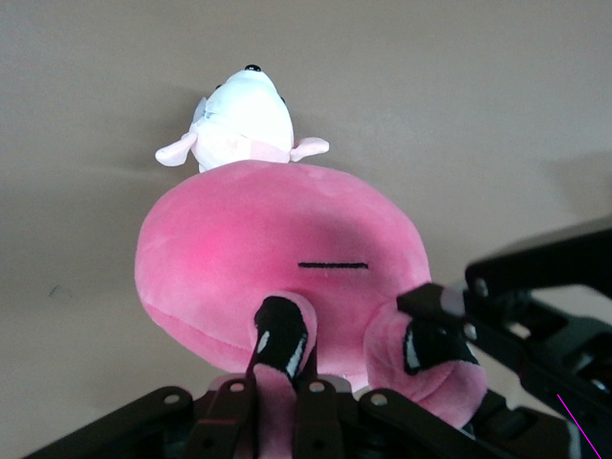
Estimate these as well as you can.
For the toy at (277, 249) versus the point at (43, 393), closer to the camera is the toy at (277, 249).
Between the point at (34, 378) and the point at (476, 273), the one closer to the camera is the point at (476, 273).
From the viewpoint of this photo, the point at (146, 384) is 21.1 inches away.
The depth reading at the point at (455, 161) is 23.0 inches.
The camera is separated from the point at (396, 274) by 6.8 inches.
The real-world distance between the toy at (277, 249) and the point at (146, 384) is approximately 18.7 inches.
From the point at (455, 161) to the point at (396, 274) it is 18.6 inches.
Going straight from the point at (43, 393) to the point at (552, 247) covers 24.5 inches.
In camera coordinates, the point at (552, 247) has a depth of 5.1 inches.
